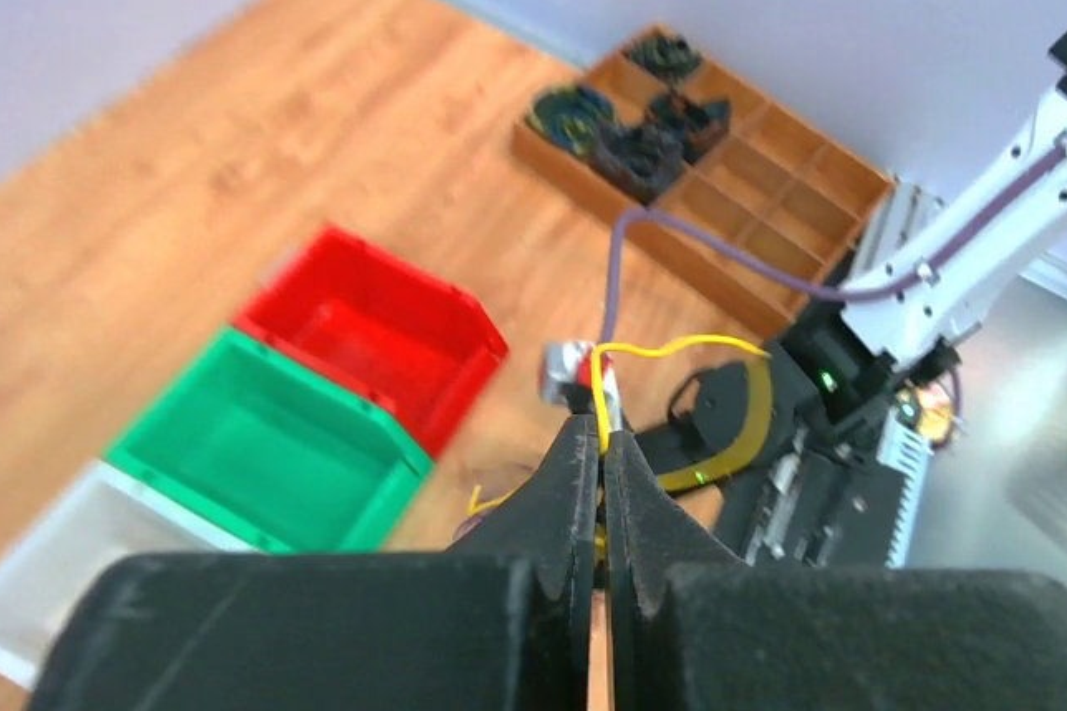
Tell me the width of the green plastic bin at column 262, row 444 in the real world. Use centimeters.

Roughly 11.9 centimeters

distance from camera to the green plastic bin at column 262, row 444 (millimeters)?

Roughly 565 millimeters

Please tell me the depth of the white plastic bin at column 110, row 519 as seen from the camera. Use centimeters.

Roughly 48.6 centimeters

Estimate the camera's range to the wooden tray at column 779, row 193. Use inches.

Roughly 31.0 inches

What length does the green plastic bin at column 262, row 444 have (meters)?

Roughly 0.181 meters

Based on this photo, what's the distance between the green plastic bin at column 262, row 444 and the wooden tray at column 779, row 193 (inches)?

Roughly 22.5 inches

